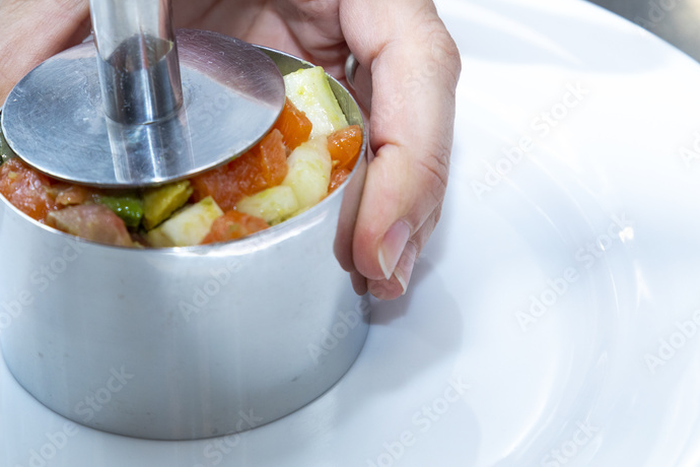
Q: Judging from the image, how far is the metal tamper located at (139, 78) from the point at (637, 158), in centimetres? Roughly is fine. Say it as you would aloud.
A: Fourteen centimetres
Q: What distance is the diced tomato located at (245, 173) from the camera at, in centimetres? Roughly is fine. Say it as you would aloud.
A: Thirty-one centimetres
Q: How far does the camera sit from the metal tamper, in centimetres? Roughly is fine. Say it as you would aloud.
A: Thirty-one centimetres
